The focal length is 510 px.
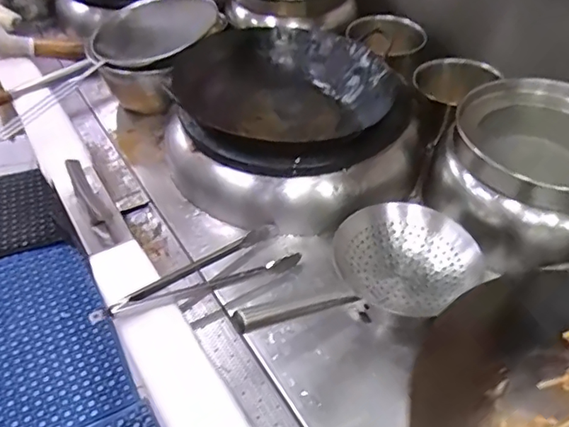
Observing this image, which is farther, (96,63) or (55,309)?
(55,309)

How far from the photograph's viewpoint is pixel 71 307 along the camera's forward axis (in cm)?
181.7

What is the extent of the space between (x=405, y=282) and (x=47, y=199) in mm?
1829

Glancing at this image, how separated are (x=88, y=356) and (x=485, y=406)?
1.381m

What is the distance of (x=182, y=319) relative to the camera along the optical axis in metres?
0.793

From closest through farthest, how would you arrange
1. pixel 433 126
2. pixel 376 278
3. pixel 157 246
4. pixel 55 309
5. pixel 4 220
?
pixel 376 278, pixel 157 246, pixel 433 126, pixel 55 309, pixel 4 220

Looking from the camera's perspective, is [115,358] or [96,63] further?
[115,358]

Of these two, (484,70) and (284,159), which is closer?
(284,159)

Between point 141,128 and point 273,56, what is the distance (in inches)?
13.99

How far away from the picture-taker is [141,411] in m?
1.505

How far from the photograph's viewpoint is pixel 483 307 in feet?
1.985

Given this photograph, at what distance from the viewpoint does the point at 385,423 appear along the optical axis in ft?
2.336

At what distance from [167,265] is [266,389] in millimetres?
316

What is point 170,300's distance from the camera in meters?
0.806

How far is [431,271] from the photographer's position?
2.843ft

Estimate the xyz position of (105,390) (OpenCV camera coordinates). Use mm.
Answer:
(-546, 540, 1550)

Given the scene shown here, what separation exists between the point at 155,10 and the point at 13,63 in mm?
471

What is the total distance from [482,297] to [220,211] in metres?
0.567

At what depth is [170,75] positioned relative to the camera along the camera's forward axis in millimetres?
1110

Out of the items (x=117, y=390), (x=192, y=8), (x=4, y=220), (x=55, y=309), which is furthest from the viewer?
(x=4, y=220)

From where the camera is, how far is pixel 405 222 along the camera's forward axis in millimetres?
893

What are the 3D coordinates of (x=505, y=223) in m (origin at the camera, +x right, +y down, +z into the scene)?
(0.388, 0.018, 0.894)

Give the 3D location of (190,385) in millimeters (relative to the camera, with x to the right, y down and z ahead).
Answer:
(-137, 251, 742)
